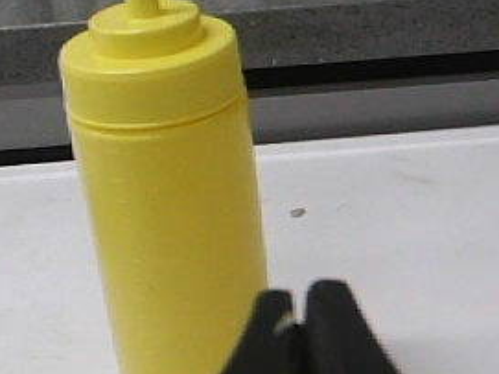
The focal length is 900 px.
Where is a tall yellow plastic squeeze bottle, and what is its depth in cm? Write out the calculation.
Position in the image: (157, 107)
Edge pixels: (79, 171), (251, 138)
Span in pixels = √((251 - 79)² + (171 - 138)²) = 175 px
Real span ≈ 6.0 cm
Depth = focal length · real span / span in pixels = 900 · 6.0 / 175 = 30.9 cm
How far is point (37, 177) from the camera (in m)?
0.579
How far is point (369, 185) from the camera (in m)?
0.539
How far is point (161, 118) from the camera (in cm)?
29.2
